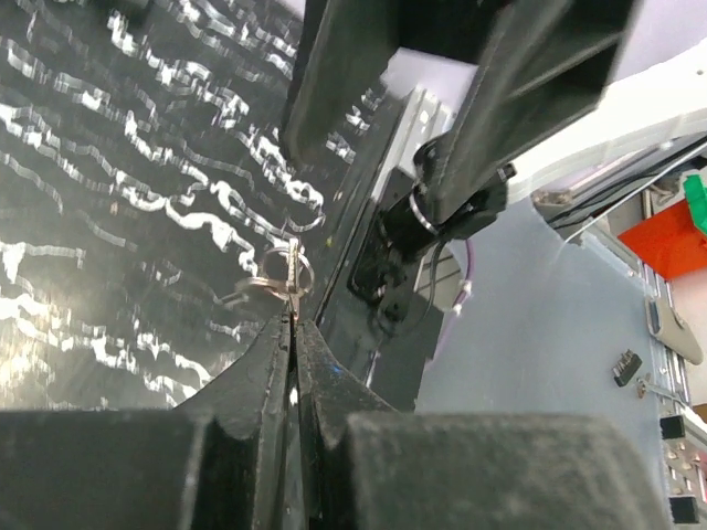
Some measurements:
extra depth of the spot at pixel (705, 190) over the spot at pixel (487, 64) ... 216.1 cm
distance from camera to the spot at pixel (286, 184) ... 48.3 cm
farther item, the spot at pixel (74, 195) vs the spot at pixel (567, 282) ... The spot at pixel (567, 282)
camera depth of the spot at pixel (699, 294) ... 239.8 cm
the spot at pixel (256, 98) observed depth ... 51.6 cm
